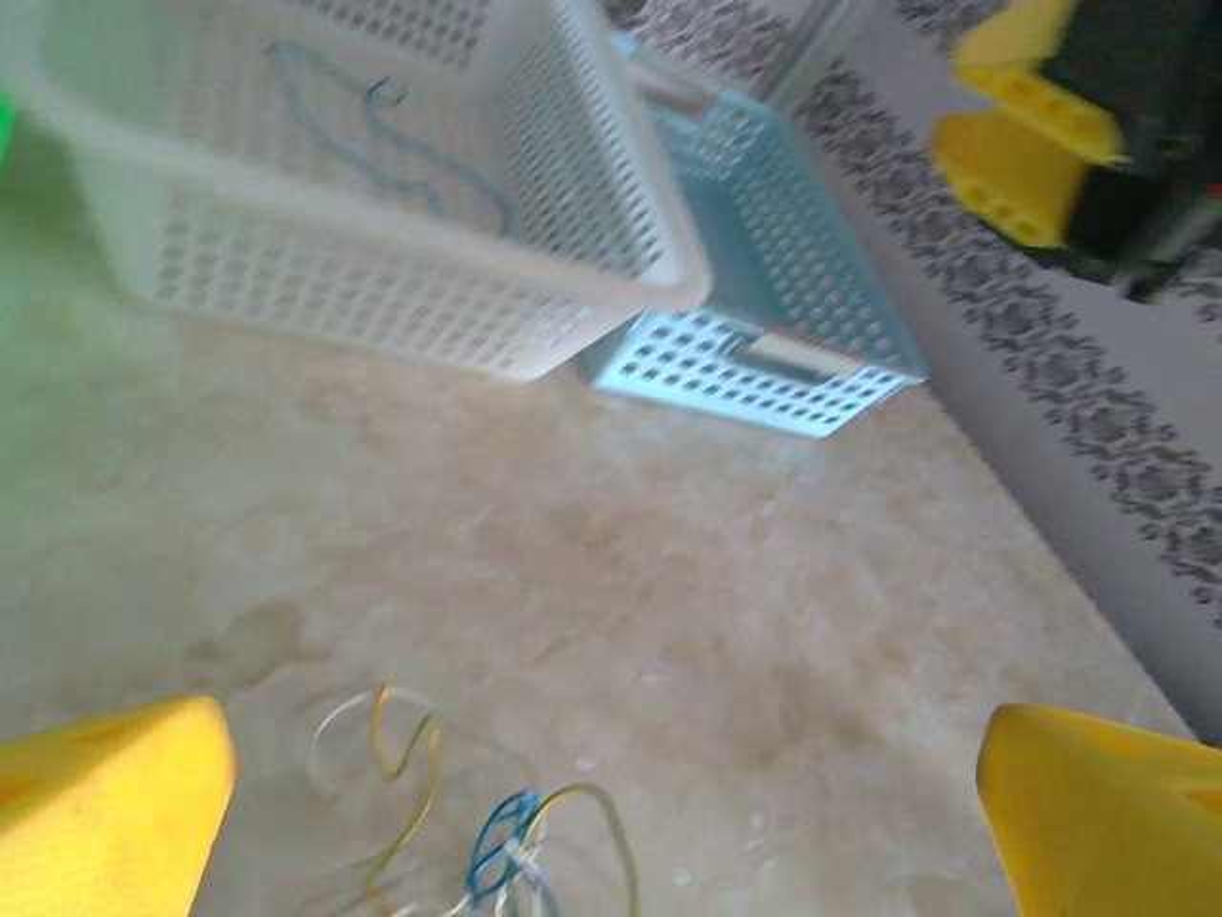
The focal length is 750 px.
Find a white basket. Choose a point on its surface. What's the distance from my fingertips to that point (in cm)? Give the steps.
Where the fingertips would meet: at (604, 739), depth ≈ 9.4 cm
White basket: at (270, 195), depth ≈ 23.0 cm
Ahead = object depth - fingertip depth = 23.0 - 9.4 = 13.6 cm
Right of the fingertips ≈ -10.2 cm
Down from the fingertips ≈ -11.7 cm
Distance = √(ahead² + right² + down²) = √(13.6² + (-10.2)² + (-11.7)²) = 20.6 cm
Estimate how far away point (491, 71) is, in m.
0.521
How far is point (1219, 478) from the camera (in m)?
0.575
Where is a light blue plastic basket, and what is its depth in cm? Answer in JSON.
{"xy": [795, 344], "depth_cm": 39.5}
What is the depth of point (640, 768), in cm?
29.9
